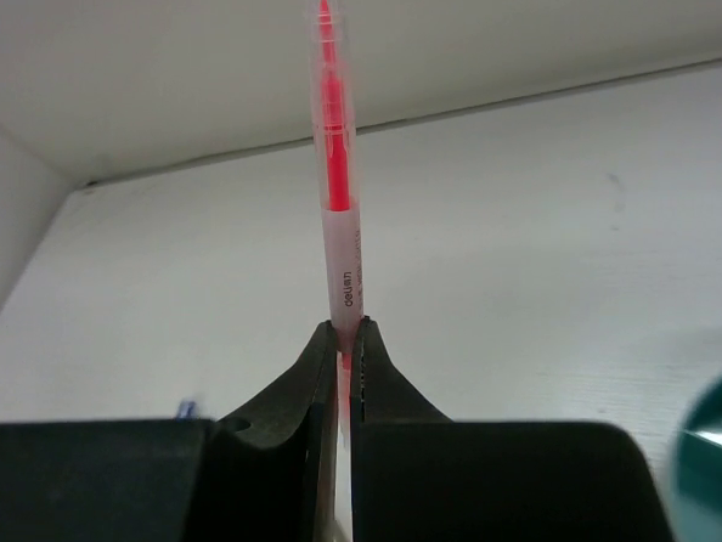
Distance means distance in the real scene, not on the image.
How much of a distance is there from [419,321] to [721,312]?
0.223m

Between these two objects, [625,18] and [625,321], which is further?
[625,18]

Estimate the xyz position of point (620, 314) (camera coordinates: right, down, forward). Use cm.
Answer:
(19.6, 3.3, 35.7)

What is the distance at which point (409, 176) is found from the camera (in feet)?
1.720

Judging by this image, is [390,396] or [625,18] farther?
[625,18]

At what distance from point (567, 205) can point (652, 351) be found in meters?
0.148

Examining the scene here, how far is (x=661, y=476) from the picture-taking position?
0.972 feet

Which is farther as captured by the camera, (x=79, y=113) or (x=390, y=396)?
(x=79, y=113)

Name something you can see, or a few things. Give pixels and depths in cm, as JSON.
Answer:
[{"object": "thin red pen", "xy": [338, 207], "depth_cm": 12.0}]

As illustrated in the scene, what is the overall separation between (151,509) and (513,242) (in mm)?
427

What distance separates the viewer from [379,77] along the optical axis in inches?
21.31

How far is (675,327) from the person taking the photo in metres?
0.337

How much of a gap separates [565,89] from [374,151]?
0.217 metres

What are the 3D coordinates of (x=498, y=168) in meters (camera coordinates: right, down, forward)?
(0.138, -0.103, 0.478)

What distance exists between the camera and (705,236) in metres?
0.360

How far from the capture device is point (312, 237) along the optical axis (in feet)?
1.760

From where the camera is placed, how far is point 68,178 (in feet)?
2.801

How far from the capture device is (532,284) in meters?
0.399
